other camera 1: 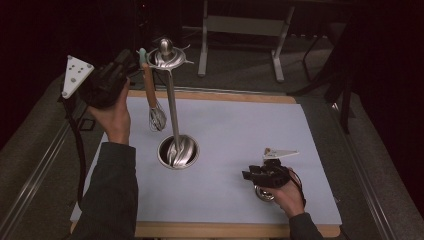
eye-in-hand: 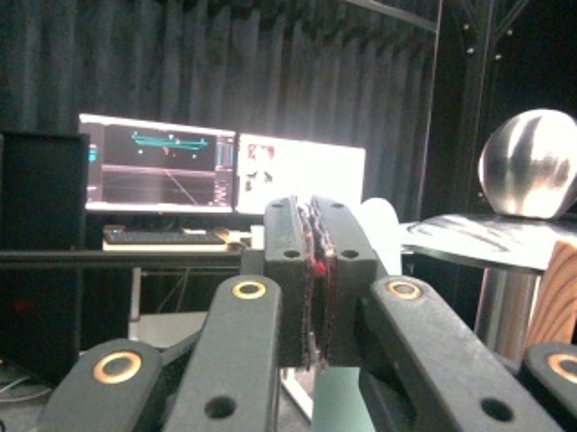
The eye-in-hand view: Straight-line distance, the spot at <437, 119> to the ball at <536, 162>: 1.49m.
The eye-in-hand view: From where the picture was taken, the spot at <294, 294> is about 0.08m away.
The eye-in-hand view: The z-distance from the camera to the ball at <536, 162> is 0.13m.
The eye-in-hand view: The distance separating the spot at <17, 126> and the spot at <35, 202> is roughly 0.39m.
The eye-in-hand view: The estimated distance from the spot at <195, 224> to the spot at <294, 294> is 1.57m.
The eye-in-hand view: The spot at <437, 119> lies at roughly 1.49m from the camera.
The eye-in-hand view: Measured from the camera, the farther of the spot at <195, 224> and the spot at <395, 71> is the spot at <395, 71>.
